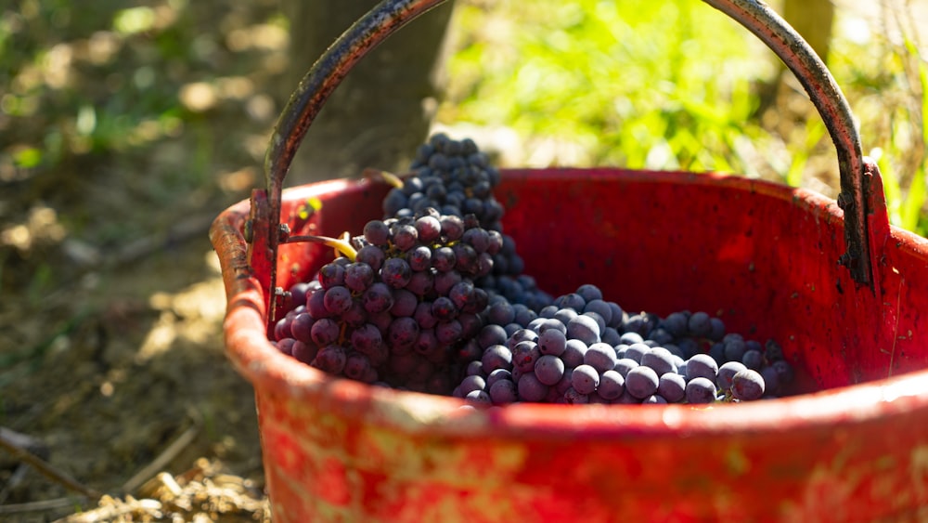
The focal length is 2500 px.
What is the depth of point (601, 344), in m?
1.182
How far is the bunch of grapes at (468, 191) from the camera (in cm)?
131.3
